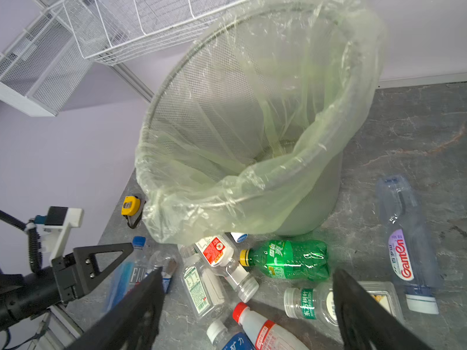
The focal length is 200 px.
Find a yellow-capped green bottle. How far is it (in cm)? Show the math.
Pixel: (286, 259)
Opposite edges: (240, 260), (327, 260)
Size in the image = 327 - 240 = 87 px
Physical size ≈ 15.8 cm
Depth = focal length × physical size / size in the image = 200 × 15.8 / 87 = 36.3 cm
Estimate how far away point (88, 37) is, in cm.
48.4
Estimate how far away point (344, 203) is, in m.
0.387
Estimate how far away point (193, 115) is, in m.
0.309
